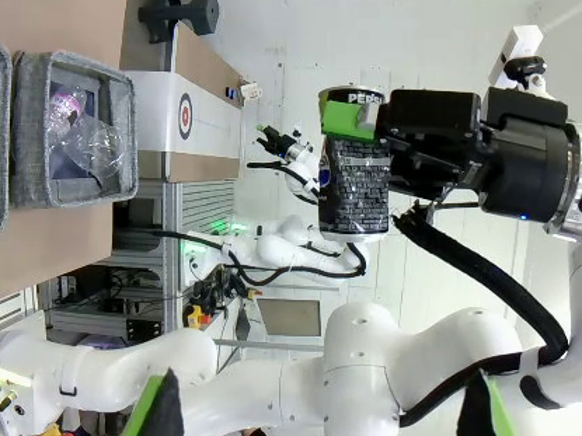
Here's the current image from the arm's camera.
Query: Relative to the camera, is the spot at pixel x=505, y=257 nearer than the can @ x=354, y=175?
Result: No
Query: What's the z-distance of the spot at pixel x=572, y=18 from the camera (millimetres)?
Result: 2518 millimetres
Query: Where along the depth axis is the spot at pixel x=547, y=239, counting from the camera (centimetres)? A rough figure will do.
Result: 287 centimetres
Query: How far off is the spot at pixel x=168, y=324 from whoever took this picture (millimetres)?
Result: 1901 millimetres
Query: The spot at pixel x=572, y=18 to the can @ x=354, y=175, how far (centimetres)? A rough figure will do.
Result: 294 centimetres
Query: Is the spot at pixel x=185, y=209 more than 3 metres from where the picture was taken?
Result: No
